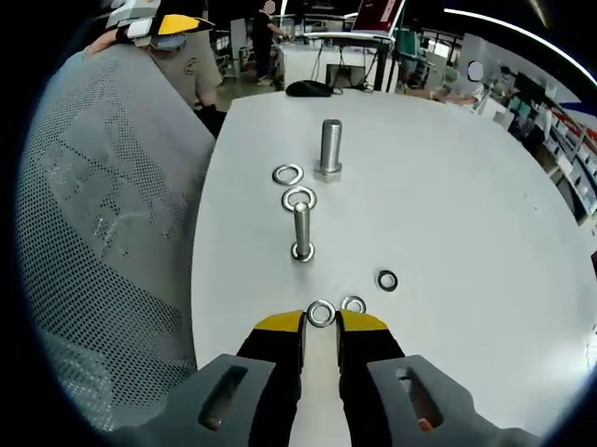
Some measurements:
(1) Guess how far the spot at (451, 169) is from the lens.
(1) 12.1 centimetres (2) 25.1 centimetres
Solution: 2
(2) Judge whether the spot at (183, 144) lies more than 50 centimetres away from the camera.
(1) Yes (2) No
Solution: 2
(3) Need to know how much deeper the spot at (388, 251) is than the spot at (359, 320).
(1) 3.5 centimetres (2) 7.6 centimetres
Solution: 2
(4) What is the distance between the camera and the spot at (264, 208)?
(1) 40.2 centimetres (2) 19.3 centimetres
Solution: 2
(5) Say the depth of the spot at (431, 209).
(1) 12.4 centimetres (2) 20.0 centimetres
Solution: 2
